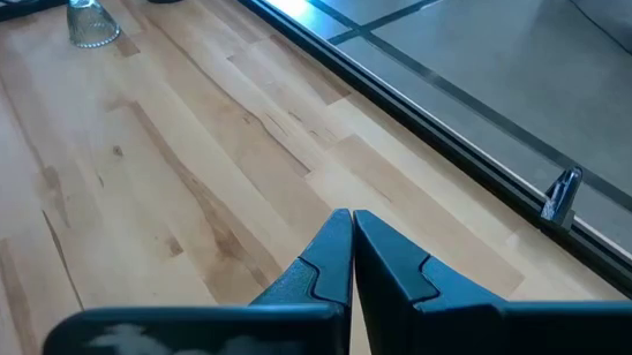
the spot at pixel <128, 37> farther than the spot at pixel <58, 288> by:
232 mm
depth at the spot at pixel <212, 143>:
419 mm
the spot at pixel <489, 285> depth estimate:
321 mm
